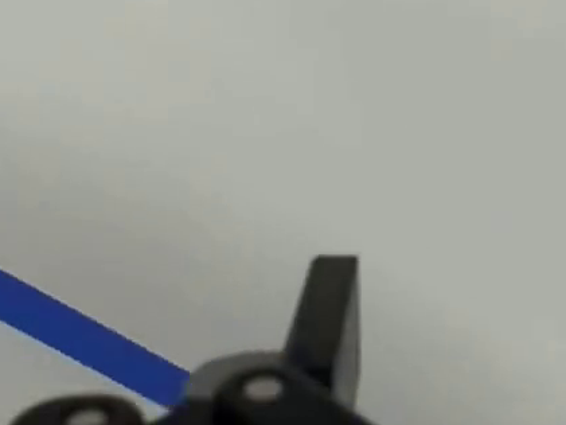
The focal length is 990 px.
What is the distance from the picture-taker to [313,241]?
0.505m

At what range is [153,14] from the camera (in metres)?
0.469

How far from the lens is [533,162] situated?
0.494 m

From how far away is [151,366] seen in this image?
523 mm

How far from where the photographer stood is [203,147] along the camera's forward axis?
0.489 metres

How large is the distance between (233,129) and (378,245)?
94mm

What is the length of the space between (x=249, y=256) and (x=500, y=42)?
0.165m

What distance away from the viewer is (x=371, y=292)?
513 mm

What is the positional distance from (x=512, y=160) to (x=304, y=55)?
11.9 cm

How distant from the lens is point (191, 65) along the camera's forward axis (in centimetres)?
47.7

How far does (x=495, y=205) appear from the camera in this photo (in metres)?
0.501

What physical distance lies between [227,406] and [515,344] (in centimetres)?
43.4

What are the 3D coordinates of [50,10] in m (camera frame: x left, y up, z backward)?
(0.104, 0.093, -0.469)

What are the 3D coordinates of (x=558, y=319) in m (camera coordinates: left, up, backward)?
(-0.149, -0.058, -0.521)

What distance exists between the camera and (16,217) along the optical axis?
19.63 inches

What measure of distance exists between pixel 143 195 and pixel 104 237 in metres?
0.029

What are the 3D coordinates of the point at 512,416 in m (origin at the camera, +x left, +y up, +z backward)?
(-0.127, -0.113, -0.537)

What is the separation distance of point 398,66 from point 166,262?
0.151 m
